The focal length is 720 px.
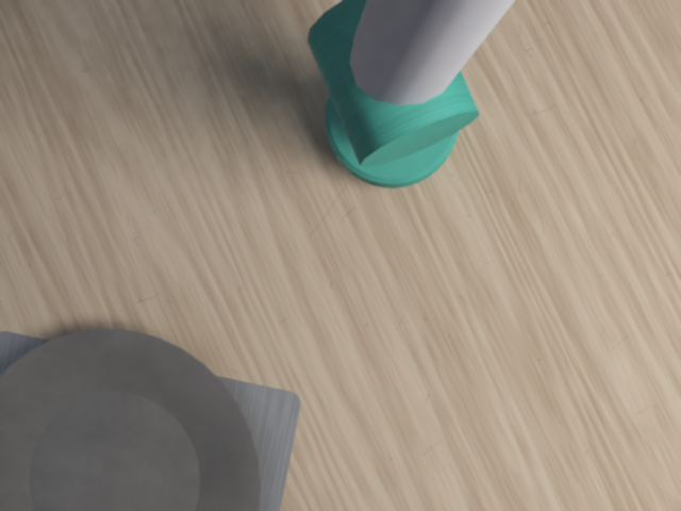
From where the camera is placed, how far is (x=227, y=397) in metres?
0.61

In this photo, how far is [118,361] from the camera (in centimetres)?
62.1

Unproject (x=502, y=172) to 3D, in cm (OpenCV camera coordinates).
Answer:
(13.8, -7.0, 61.6)

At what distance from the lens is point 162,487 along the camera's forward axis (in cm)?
62.3

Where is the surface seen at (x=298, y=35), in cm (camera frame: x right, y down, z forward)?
(-3.7, -19.2, 63.3)

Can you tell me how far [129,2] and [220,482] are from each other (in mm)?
428

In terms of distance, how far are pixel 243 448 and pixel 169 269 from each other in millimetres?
166

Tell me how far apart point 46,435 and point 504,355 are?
0.40 meters

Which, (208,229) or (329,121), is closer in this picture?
(329,121)

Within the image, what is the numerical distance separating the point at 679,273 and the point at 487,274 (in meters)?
0.16

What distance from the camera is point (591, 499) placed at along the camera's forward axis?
60.1 cm

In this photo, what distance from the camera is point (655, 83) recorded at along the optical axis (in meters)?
0.61

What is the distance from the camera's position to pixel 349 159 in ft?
1.94

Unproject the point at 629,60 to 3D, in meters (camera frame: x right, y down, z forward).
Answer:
(0.245, -0.165, 0.612)

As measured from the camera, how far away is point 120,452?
2.056 feet

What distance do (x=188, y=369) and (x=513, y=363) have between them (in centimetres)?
27.4

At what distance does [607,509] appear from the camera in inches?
23.62

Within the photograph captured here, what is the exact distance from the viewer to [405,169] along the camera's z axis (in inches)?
23.10

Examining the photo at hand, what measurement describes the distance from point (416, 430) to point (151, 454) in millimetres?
229
